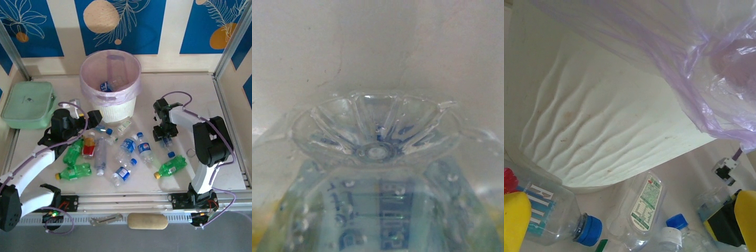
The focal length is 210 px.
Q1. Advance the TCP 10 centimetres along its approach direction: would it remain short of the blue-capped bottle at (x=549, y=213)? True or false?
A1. false

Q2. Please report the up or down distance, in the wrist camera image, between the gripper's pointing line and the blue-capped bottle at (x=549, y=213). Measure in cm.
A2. down 9.2 centimetres

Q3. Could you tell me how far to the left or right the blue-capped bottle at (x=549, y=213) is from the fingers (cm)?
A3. left 7.9 centimetres

